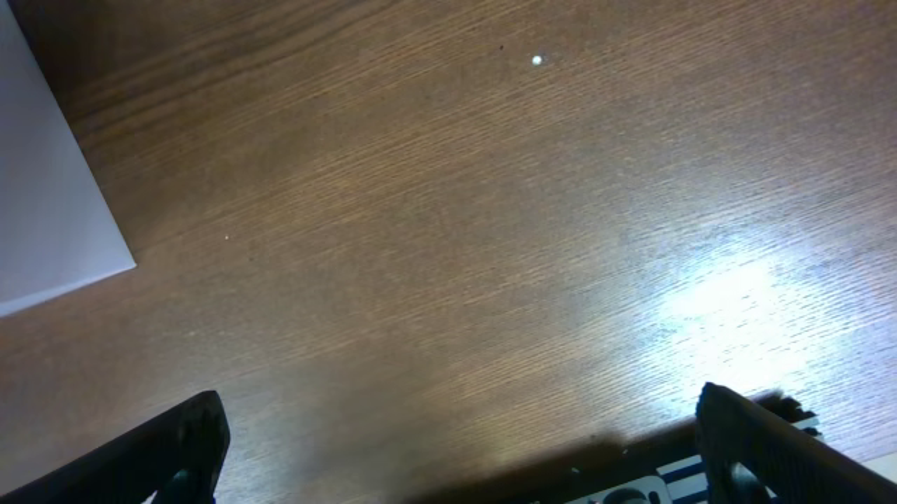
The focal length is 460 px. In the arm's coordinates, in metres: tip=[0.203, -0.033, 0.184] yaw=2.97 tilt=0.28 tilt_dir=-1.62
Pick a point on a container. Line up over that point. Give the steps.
Container: pixel (49, 184)
Where the gripper would land: (456, 258)
Offset right in the picture ~ -0.225 m
Offset up in the picture ~ 0.045 m
Picture right, in the arm's axes = (cos(yaw), sin(yaw)) = (cos(2.97), sin(2.97)) = (-0.985, 0.171)
Picture up, in the arm's axes = (-sin(yaw), cos(yaw)) = (-0.171, -0.985)
Move = offset right * picture right + offset up * picture up = -0.225 * (-0.985, 0.171) + 0.045 * (-0.171, -0.985) = (0.214, -0.083) m
Goal = tip + move = (0.203, -0.033) + (0.214, -0.083) = (0.417, -0.116) m
Distance to move = sqrt(0.214**2 + (-0.083)**2) = 0.230 m
Lined up already (within 0.02 m)? 0.230 >= 0.02, so no
